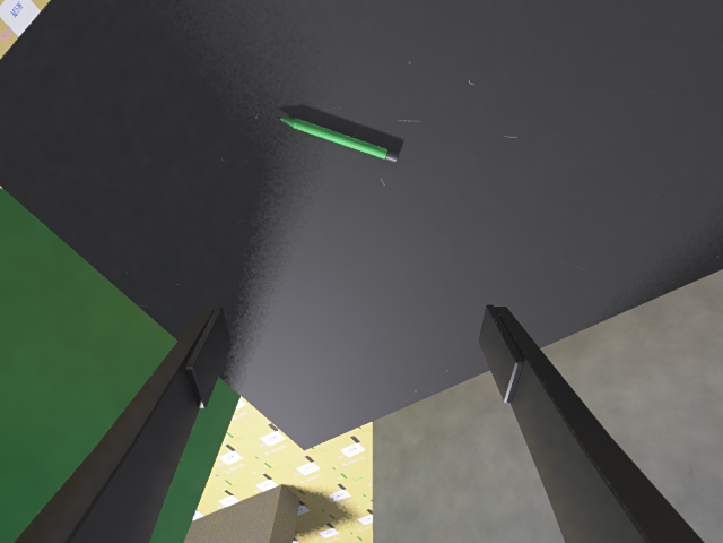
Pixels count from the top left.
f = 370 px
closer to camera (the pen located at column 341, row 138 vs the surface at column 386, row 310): the pen located at column 341, row 138
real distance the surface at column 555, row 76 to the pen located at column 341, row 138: 17.5 centimeters
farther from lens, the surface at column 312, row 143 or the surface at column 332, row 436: the surface at column 332, row 436
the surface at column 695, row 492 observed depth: 40.6 centimeters
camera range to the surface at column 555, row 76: 29.2 centimeters
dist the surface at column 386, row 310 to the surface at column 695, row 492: 39.2 centimeters
